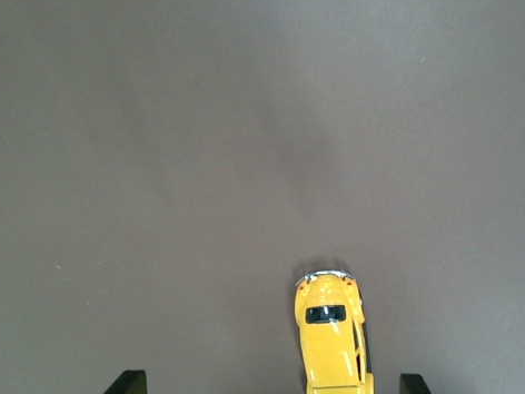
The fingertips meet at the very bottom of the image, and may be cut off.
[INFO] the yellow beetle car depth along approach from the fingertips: 10.4 centimeters.
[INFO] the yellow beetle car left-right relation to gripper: Right.
